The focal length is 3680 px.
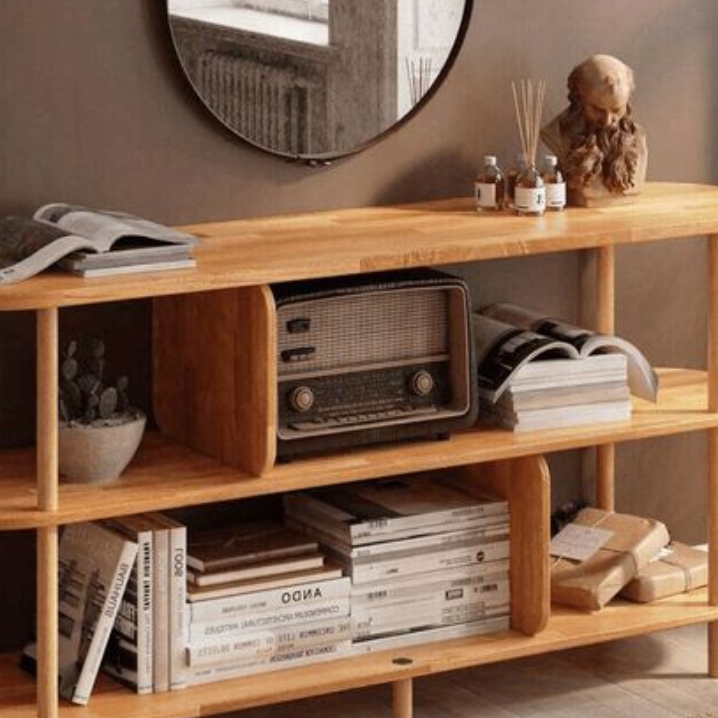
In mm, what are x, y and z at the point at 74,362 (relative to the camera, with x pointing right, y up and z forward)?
(-418, -5, 5407)

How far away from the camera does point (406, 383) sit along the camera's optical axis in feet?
18.4

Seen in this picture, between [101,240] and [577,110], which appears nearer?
[101,240]

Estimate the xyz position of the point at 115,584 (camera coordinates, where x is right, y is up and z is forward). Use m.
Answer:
(-0.35, -0.33, 5.30)

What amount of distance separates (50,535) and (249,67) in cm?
91

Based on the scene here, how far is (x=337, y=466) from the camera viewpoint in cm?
545

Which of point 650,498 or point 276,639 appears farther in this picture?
point 650,498

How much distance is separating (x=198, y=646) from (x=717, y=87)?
1.66 m

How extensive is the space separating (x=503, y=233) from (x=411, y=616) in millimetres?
636

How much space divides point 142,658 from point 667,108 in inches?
63.9

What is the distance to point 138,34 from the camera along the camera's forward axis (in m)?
5.58

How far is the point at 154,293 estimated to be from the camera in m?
5.04

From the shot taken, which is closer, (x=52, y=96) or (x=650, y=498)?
(x=52, y=96)

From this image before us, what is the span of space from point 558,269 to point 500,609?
2.47 ft

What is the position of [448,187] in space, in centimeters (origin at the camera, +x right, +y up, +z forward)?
(15, 28, 614)

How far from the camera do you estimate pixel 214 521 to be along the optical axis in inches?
235

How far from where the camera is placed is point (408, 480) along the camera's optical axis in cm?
603

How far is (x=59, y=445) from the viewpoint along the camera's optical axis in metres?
5.28

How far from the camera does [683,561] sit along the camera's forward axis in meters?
6.26

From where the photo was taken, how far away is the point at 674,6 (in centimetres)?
641

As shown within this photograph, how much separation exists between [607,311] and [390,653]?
0.91 m
